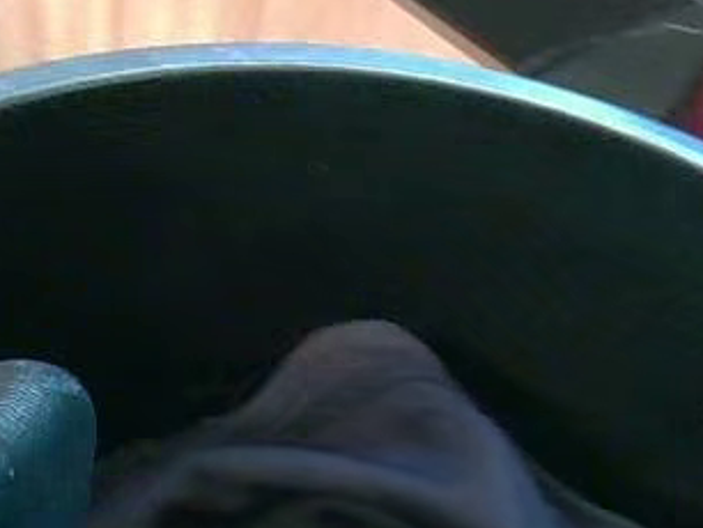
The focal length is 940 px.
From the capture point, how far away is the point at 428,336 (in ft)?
0.851

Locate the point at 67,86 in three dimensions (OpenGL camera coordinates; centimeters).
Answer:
(-5.6, 3.5, -18.6)

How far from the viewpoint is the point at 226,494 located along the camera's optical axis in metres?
0.238

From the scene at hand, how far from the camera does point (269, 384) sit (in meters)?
0.256

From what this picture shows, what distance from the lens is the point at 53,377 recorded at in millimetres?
89

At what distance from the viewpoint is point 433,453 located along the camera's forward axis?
0.768 feet

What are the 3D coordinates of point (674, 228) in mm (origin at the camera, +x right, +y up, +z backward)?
(77, 8, -230)

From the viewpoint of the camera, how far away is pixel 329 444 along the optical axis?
0.803 feet

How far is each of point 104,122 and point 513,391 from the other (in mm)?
135

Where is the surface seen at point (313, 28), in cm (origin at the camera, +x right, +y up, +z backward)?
(-2.6, 15.5, -63.4)

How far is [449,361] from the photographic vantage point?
10.35 inches

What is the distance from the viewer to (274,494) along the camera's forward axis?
0.236 m

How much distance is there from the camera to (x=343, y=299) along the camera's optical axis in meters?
0.254
